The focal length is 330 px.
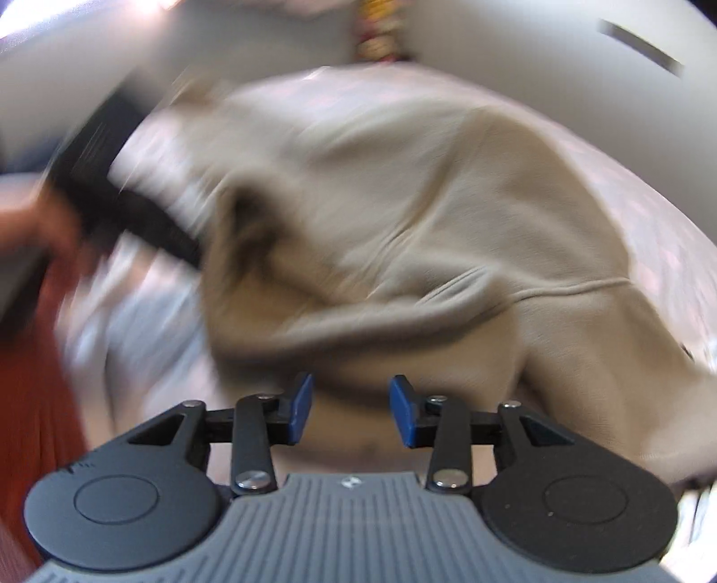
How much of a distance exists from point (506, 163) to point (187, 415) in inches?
14.36

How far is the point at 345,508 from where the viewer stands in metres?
0.051

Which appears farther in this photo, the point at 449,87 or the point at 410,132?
the point at 449,87

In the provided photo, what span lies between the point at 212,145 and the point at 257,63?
4.463 ft

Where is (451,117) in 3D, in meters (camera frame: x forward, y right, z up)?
(0.335, 0.117, 0.219)

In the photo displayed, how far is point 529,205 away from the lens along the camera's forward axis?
0.302 m

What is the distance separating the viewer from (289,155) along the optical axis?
42.7 centimetres

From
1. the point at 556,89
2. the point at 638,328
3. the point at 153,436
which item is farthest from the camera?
the point at 556,89

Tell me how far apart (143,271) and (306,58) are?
1.879m

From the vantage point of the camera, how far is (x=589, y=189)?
11.89 inches

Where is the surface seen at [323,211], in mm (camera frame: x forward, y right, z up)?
(364, -30, 105)

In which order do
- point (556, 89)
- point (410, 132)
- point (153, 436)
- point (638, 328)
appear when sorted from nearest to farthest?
point (153, 436) → point (638, 328) → point (410, 132) → point (556, 89)

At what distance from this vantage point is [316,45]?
1.537 m

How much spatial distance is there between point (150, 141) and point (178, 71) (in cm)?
102.6

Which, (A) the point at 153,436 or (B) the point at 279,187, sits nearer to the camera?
(A) the point at 153,436

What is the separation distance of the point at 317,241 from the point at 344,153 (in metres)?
0.133

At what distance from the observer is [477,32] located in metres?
1.346

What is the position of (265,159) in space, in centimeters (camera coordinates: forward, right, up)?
(45.2, -12.5, 21.6)

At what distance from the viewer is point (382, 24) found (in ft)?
4.990

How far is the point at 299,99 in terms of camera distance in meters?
0.660

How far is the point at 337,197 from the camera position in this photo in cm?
37.2

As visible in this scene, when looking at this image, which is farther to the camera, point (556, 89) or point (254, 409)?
point (556, 89)

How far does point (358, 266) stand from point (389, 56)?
82.49 inches
